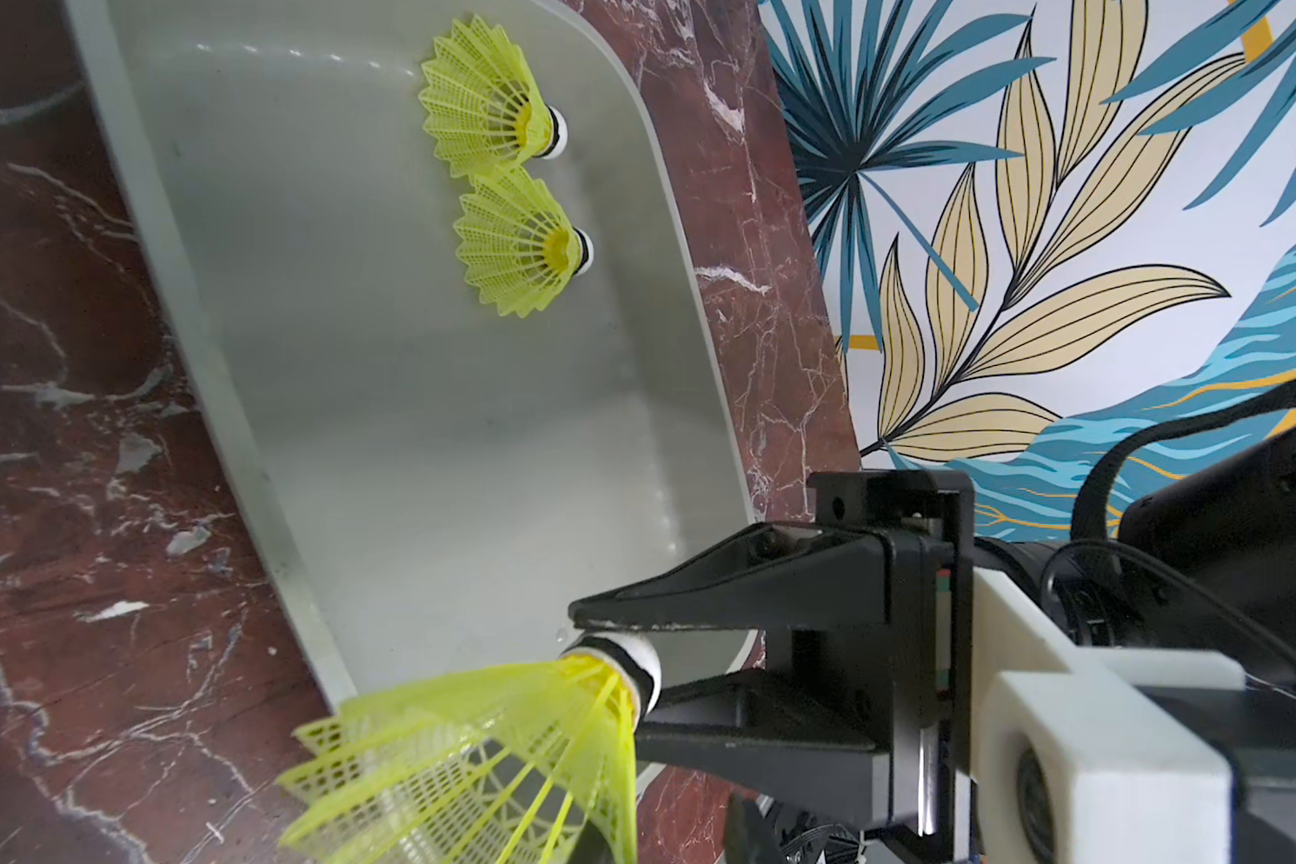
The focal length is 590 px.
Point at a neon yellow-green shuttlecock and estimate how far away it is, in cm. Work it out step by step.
Position in the image: (492, 123)
Edges: (429, 133), (530, 72)
Apparent size = sqrt((530 - 429)^2 + (133 - 72)^2) = 118 px
Real size: about 5.8 cm
Depth = focal length * real size / apparent size = 590 * 5.8 / 118 = 29.0 cm
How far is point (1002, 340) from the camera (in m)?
0.62
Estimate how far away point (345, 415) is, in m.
0.25
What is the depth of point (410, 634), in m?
0.26
